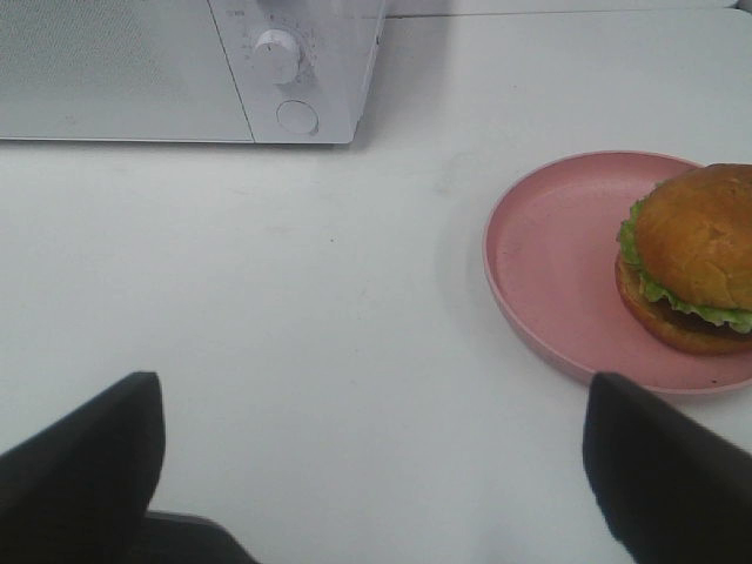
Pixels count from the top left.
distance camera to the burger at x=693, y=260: 323 mm
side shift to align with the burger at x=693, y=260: Right by 178 mm
